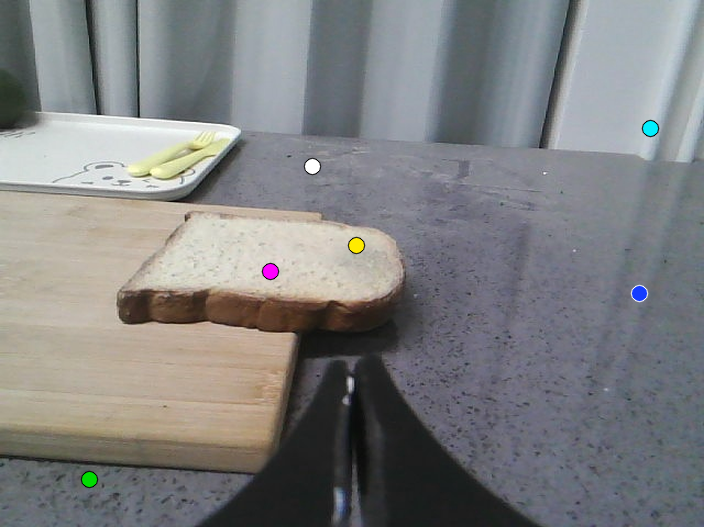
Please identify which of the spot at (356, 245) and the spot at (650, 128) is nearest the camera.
spot at (356, 245)
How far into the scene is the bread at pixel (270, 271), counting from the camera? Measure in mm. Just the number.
285
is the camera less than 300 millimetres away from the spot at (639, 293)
no
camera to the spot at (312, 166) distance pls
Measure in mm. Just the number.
592
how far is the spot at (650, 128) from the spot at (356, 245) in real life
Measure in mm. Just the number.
549
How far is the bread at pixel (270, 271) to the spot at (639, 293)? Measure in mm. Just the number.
245
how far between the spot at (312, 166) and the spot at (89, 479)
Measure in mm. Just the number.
435
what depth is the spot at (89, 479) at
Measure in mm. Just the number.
198
